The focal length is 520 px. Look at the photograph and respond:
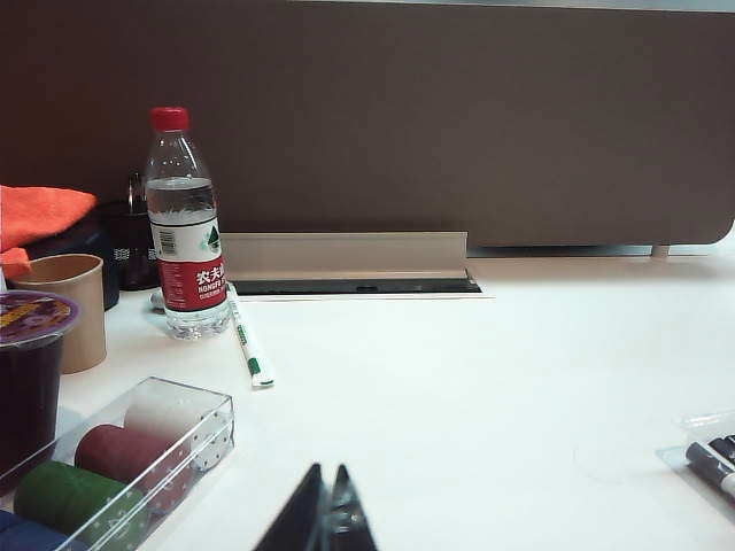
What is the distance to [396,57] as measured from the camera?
0.65 m

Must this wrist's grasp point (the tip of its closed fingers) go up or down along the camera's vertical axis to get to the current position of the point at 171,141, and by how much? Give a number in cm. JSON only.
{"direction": "up", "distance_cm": 16.4}

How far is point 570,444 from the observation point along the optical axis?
15.49 inches

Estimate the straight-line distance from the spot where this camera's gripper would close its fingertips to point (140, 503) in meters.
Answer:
0.26

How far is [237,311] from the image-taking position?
1.948ft

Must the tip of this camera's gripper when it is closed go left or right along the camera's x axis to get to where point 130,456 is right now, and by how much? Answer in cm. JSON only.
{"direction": "left", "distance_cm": 14.2}

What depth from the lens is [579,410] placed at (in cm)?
43.4

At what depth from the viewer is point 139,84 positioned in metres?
0.66

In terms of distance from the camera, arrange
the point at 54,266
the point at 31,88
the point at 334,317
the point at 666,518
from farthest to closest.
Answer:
the point at 31,88
the point at 334,317
the point at 54,266
the point at 666,518

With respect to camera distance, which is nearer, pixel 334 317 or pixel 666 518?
pixel 666 518

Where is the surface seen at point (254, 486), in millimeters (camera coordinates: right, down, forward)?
(-82, 140, 350)

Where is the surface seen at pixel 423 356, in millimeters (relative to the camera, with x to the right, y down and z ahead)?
(46, 79, 515)

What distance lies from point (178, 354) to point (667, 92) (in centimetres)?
68.5

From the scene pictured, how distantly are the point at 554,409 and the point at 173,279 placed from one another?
37.4 centimetres

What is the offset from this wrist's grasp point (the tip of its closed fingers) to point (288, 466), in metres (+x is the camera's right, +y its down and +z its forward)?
(-0.053, 0.095, 0.272)

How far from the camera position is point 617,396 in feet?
1.49

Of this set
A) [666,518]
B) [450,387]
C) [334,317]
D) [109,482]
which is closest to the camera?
[109,482]

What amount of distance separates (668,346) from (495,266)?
273mm

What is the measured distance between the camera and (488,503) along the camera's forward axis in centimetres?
33.7

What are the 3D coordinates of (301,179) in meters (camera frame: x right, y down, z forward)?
(-0.105, -0.134, 0.719)

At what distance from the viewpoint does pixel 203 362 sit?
1.649ft

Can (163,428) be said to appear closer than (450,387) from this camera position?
Yes

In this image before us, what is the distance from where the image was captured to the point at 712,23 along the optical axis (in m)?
0.65

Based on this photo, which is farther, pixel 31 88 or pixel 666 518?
pixel 31 88

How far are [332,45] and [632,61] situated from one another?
38.2 cm

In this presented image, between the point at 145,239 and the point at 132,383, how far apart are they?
0.26 m

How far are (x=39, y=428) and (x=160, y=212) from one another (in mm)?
224
